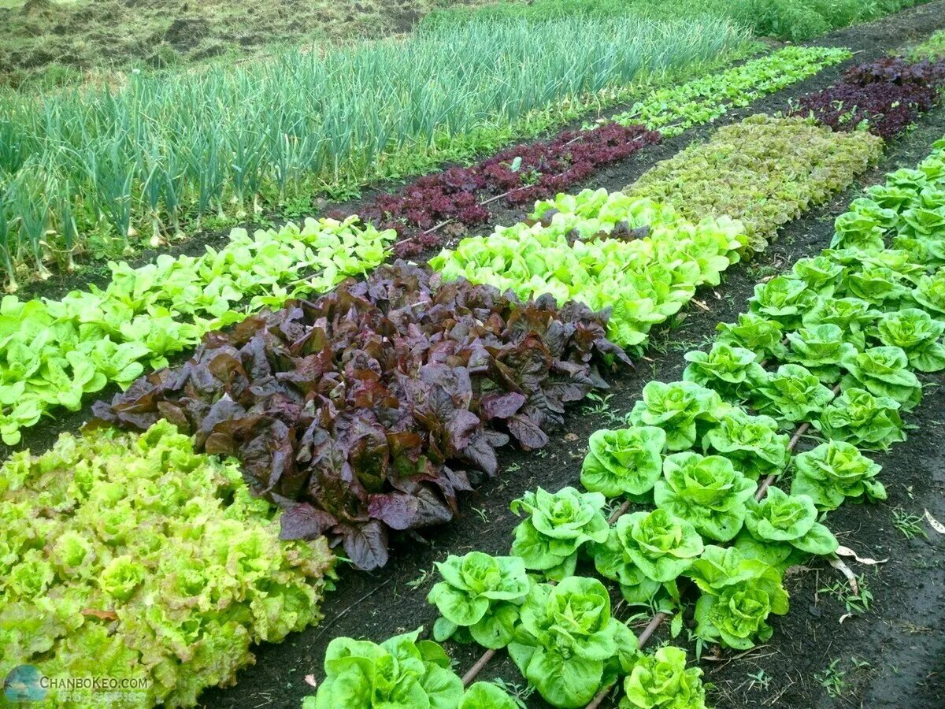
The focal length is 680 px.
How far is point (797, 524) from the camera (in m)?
2.438
